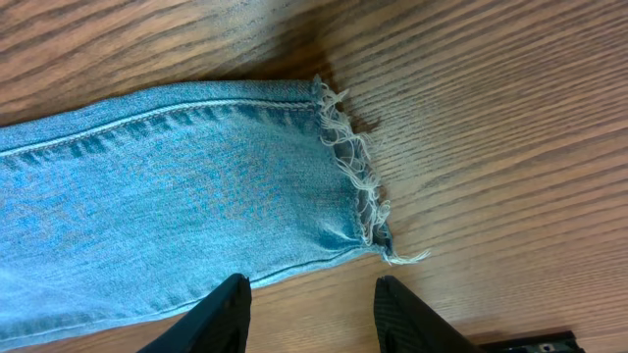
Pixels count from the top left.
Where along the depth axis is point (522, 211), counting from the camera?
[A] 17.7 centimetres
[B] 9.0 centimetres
[A] 17.7 centimetres
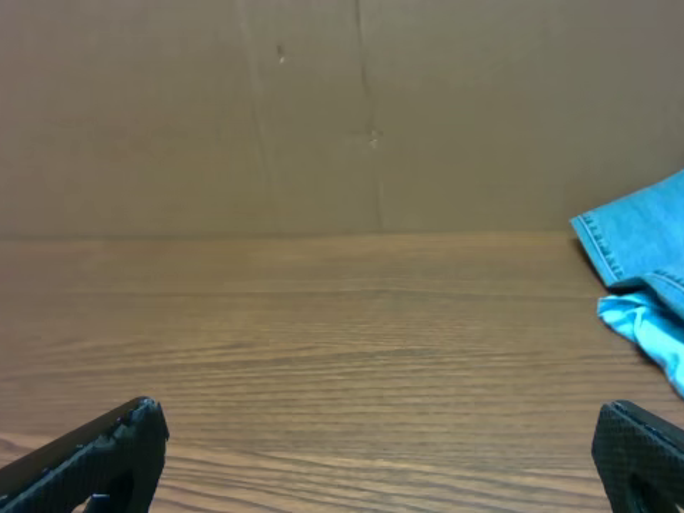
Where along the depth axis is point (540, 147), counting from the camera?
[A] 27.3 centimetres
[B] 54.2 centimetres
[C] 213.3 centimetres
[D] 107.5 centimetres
[B] 54.2 centimetres
